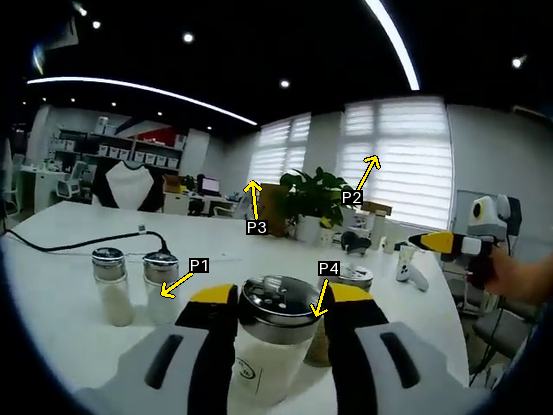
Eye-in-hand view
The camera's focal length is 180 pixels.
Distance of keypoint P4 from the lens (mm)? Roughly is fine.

90 mm

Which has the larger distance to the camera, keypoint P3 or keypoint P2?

Keypoint P3

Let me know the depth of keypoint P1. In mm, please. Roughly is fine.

153 mm

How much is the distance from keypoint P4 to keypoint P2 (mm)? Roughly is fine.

2534 mm

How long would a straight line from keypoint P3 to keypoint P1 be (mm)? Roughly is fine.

4095 mm

